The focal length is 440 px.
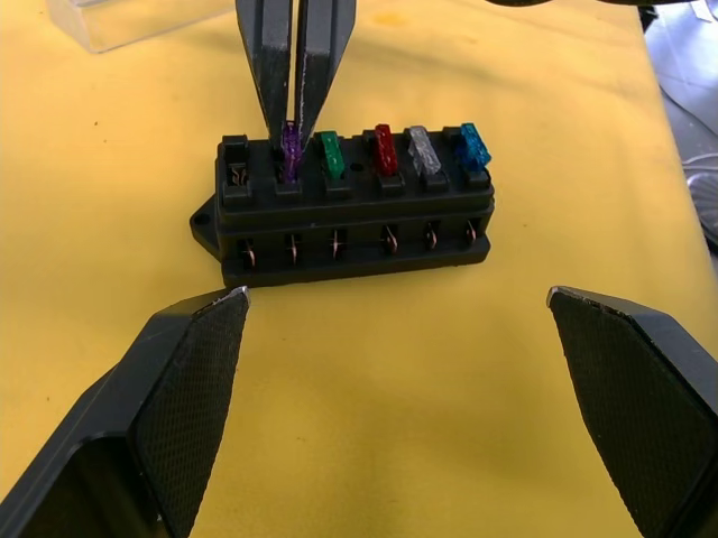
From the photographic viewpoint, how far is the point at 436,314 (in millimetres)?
154

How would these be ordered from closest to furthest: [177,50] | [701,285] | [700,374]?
[700,374], [701,285], [177,50]

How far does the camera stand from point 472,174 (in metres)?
0.149

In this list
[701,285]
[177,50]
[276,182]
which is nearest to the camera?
[276,182]

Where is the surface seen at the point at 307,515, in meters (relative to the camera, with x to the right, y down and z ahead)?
(-0.013, 0.064, 0.113)

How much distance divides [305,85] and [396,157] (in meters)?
0.038

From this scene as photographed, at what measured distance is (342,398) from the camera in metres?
0.131

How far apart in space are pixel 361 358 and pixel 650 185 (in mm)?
171

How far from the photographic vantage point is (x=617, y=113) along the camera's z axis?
0.799 feet

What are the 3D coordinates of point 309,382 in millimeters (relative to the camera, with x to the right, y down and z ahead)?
(-15, 35, 133)

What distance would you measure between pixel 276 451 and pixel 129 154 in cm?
13.4

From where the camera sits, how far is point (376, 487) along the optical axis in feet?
0.388

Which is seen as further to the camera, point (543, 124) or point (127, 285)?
point (543, 124)

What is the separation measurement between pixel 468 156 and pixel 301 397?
0.315 feet

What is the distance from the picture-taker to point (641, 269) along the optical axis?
0.176m

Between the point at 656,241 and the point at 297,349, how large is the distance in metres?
0.160

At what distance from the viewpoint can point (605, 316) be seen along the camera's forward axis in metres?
0.079

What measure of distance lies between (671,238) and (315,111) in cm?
16.3

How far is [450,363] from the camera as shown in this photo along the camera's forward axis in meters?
0.141

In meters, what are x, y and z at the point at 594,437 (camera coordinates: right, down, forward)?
(0.045, 0.033, 0.084)

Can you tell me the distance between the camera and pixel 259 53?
0.418 ft

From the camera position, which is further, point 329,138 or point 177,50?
point 177,50

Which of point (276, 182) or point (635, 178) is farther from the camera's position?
point (635, 178)
